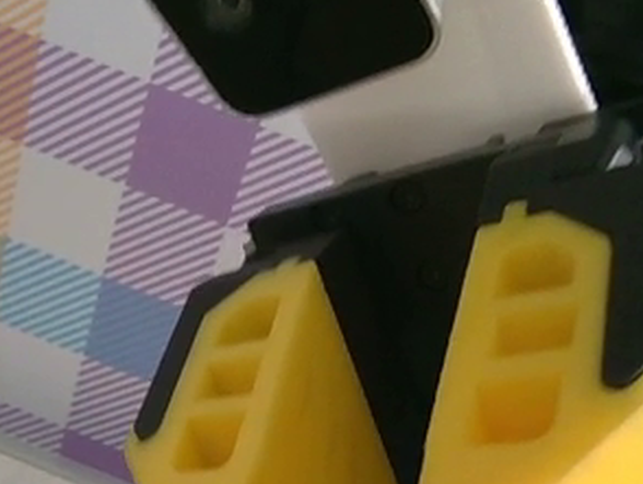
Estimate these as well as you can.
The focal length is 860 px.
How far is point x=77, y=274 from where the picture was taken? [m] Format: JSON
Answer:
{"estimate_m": 0.733}
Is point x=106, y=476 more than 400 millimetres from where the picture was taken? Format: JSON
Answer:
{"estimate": true}
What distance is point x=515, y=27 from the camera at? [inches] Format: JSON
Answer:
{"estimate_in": 5.7}
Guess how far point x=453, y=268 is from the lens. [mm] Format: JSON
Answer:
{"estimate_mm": 153}
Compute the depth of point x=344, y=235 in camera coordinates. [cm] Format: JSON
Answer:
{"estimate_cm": 15.4}
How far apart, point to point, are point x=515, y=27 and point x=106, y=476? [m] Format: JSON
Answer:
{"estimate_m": 0.733}
